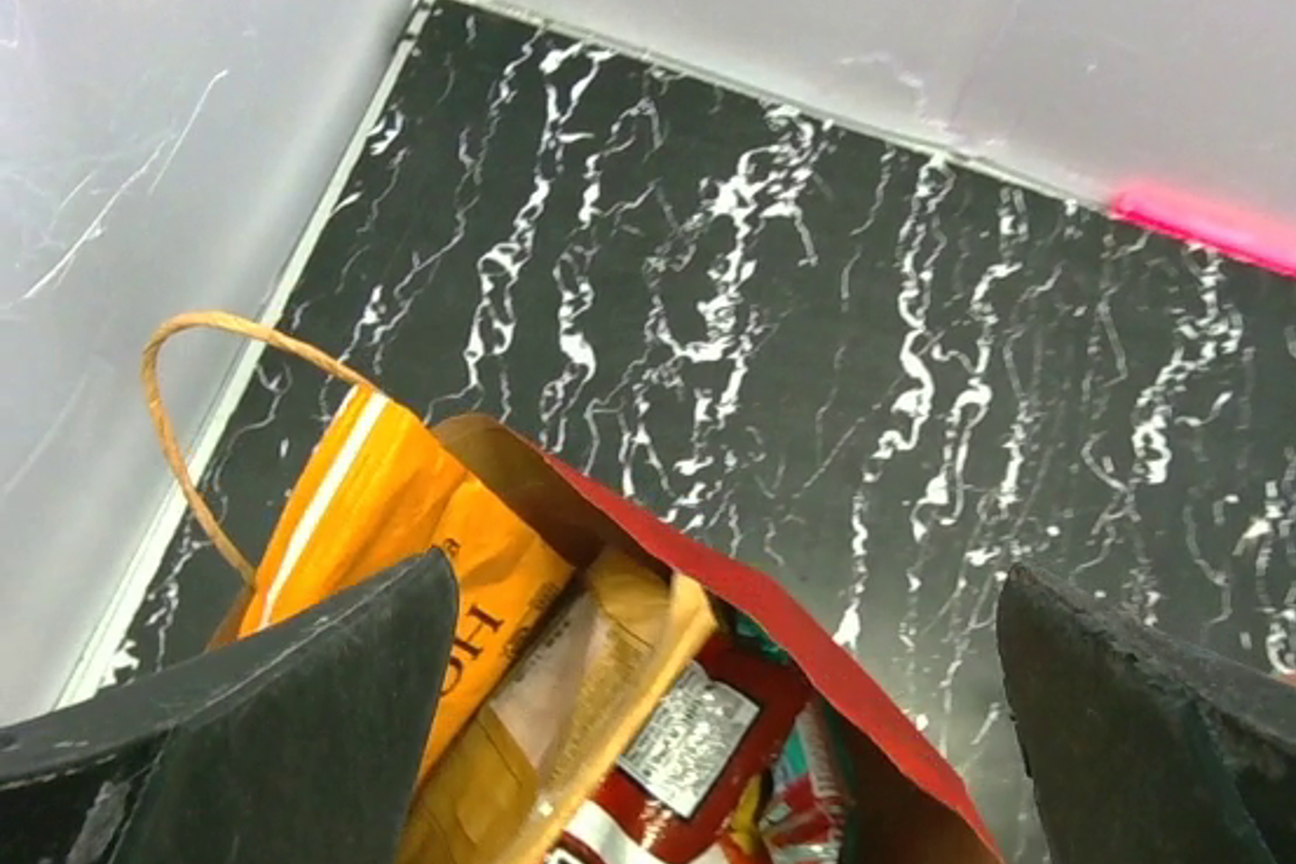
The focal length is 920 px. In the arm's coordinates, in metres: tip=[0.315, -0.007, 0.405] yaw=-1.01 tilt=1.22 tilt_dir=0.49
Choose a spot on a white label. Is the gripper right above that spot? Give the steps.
White label: pixel (699, 722)
Where the gripper would land: (604, 726)
Gap right in the picture ≈ 0.030 m
Gap up in the picture ≈ -0.007 m
Picture right, in the arm's axes = (cos(yaw), sin(yaw)) = (cos(-1.01), sin(-1.01)) = (0.532, -0.847)
Picture up, in the arm's axes = (-sin(yaw), cos(yaw)) = (0.847, 0.532)
Move = gap right × picture right + gap up × picture up = 0.030 × (0.532, -0.847) + (-0.007) × (0.847, 0.532) = (0.010, -0.029) m
Target = tip + move = (0.315, -0.007) + (0.010, -0.029) = (0.325, -0.036) m
Distance to move = √(0.010² + (-0.029)²) = 0.031 m
Lined up (within 0.02 m)? 0.031 ≥ 0.02, so no
